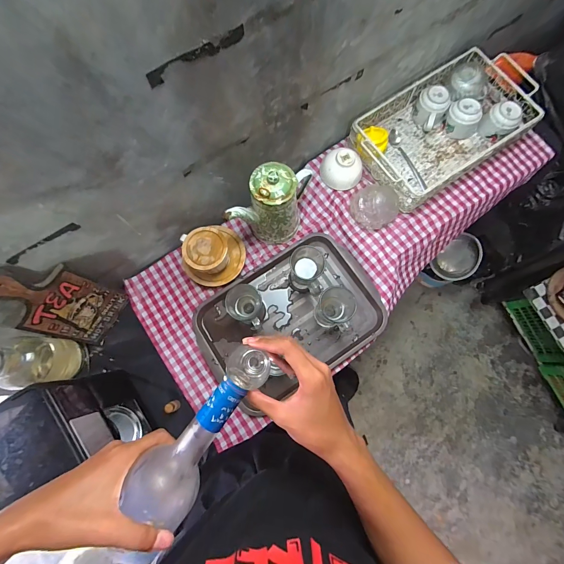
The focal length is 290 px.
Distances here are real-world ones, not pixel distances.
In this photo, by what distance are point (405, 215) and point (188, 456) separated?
2.318 ft

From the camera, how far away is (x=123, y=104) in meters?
0.397

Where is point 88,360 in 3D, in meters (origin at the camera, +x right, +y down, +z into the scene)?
(-0.471, 0.191, 0.718)

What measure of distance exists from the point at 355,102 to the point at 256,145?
0.283m

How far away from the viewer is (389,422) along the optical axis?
1391mm

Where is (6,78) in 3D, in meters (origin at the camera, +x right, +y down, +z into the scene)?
(-0.282, -0.208, 0.302)

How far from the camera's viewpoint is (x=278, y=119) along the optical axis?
601 mm

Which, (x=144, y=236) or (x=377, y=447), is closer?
(x=144, y=236)

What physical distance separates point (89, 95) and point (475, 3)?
2.782 feet

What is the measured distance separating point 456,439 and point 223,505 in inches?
56.51

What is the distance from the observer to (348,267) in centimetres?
76.7

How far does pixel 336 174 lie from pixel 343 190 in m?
0.047

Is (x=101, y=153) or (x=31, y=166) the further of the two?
(x=101, y=153)

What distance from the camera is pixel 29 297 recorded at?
53.3 cm

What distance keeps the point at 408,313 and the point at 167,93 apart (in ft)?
4.678

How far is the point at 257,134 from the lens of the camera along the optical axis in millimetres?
605

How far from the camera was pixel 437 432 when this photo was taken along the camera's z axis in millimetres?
1367

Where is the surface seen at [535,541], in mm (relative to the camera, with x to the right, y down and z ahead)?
(1121, 1148, 1306)

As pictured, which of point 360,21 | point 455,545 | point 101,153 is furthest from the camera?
point 455,545

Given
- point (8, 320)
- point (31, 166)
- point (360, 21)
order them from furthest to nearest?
point (8, 320)
point (360, 21)
point (31, 166)

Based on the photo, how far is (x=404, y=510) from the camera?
31.5 centimetres

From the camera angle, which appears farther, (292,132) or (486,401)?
(486,401)

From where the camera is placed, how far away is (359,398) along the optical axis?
139.1 cm
